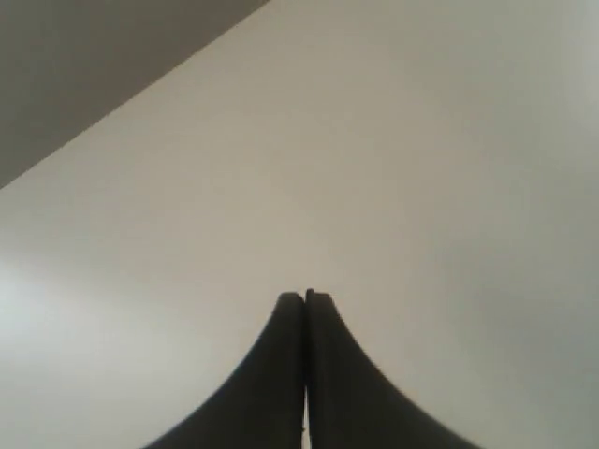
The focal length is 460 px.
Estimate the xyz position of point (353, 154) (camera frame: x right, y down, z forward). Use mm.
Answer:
(35, -31, 293)

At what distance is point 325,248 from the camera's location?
270 mm

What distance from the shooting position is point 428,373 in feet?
0.717

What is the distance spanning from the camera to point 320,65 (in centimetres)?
34.3

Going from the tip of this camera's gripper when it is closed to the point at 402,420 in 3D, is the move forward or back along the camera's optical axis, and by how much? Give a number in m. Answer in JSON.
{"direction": "back", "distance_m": 0.054}

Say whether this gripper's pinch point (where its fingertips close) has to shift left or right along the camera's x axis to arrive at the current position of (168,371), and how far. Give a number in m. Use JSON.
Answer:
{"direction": "left", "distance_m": 0.079}

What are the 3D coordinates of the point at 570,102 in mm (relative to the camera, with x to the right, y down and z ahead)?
(147, -55, 252)

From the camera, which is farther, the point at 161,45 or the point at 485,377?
the point at 161,45

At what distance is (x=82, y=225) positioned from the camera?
368 millimetres

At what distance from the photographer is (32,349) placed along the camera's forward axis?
1.092 feet

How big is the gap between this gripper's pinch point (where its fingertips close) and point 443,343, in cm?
12.7

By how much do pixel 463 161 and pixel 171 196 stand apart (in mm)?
206

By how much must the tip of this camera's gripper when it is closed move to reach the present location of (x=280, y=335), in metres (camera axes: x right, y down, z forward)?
(-0.005, -0.005, -0.027)

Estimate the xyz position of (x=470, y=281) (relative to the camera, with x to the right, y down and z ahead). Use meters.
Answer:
(0.085, 0.038, 0.229)

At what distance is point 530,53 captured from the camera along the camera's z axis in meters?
0.276

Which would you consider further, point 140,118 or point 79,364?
point 140,118

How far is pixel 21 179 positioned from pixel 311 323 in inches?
16.81

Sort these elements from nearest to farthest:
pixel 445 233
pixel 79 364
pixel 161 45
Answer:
pixel 445 233, pixel 79 364, pixel 161 45

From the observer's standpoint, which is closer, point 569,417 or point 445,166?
point 569,417

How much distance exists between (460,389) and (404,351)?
0.029m

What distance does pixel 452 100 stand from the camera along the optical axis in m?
0.282

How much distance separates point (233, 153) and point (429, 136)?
0.140m

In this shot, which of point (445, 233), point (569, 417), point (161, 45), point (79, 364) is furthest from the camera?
point (161, 45)

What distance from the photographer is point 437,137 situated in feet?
0.900

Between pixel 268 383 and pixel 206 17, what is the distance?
369 mm

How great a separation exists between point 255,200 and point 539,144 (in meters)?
0.171

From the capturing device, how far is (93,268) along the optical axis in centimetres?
34.3
